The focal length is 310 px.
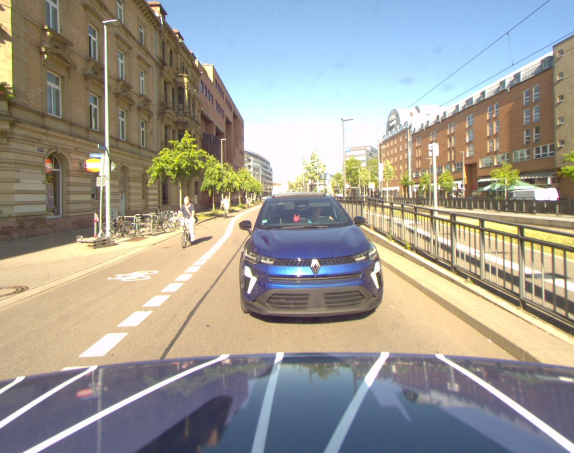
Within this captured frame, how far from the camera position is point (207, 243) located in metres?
11.9

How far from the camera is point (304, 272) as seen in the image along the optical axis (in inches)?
135

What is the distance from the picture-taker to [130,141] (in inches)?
800

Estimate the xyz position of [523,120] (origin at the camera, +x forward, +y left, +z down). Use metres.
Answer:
(43.82, -33.64, -15.31)

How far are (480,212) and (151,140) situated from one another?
2406 cm

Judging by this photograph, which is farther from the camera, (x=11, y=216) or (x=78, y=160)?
(x=78, y=160)

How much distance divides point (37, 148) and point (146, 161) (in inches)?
399

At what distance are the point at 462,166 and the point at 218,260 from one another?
6376cm

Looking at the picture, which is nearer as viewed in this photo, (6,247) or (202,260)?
(202,260)

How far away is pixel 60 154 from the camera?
13928 millimetres

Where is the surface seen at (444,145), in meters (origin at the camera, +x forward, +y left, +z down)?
(65.67, -33.50, -17.44)

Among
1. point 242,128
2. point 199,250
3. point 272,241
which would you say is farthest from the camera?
point 242,128

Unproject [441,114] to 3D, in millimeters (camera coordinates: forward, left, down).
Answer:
(66284, -33416, -24535)

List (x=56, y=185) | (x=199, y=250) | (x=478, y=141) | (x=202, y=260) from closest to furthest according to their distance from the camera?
(x=202, y=260), (x=199, y=250), (x=56, y=185), (x=478, y=141)

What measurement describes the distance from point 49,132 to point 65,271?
9.17 m

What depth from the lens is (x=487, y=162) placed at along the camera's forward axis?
54010 millimetres

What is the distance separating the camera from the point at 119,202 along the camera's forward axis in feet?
65.7

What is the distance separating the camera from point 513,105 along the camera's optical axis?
1787 inches

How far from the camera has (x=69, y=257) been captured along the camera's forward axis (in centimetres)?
935

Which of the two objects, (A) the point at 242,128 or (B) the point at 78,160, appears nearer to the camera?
(B) the point at 78,160

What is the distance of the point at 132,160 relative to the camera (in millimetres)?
20591

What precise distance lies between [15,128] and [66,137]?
2.87 metres

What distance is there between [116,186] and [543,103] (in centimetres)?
5101
